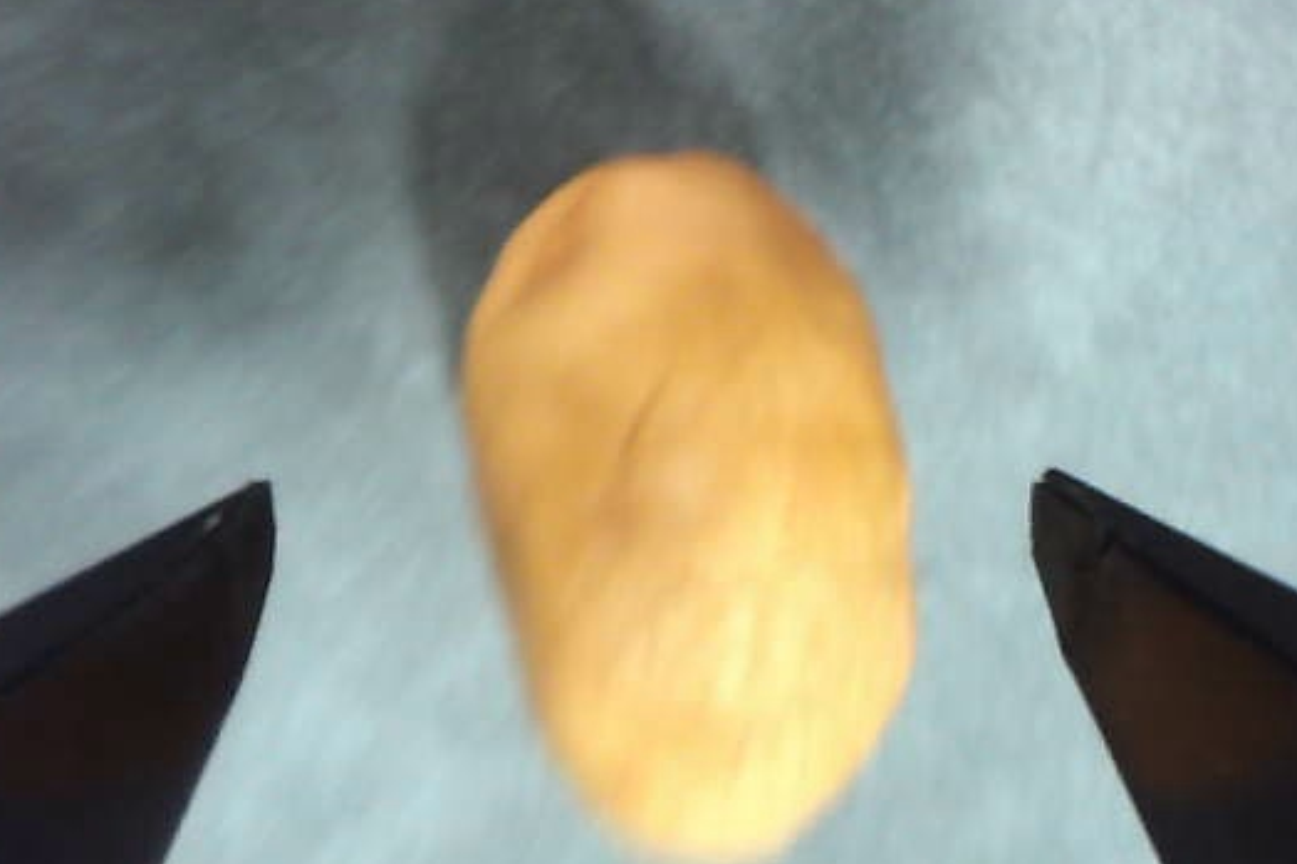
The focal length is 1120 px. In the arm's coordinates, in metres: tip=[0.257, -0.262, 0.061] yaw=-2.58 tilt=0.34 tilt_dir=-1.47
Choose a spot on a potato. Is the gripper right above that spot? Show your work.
Potato: at (689, 436)
Going straight down, the gripper lands at: (656, 513)
Offset right in the picture ≈ 0.004 m
Offset up in the picture ≈ 0.010 m
Picture right, in the arm's axes = (cos(yaw), sin(yaw)) = (cos(-2.58), sin(-2.58)) = (-0.846, -0.533)
Picture up, in the arm's axes = (-sin(yaw), cos(yaw)) = (0.533, -0.846)
Move = offset right * picture right + offset up * picture up = 0.004 * (-0.846, -0.533) + 0.010 * (0.533, -0.846) = (0.002, -0.011) m
Goal = tip + move = (0.257, -0.262) + (0.002, -0.011) = (0.259, -0.273) m
Distance to move = sqrt(0.002^2 + (-0.011)^2) = 0.011 m
Lined up (within 0.02 m)? 0.011 < 0.02, so yes
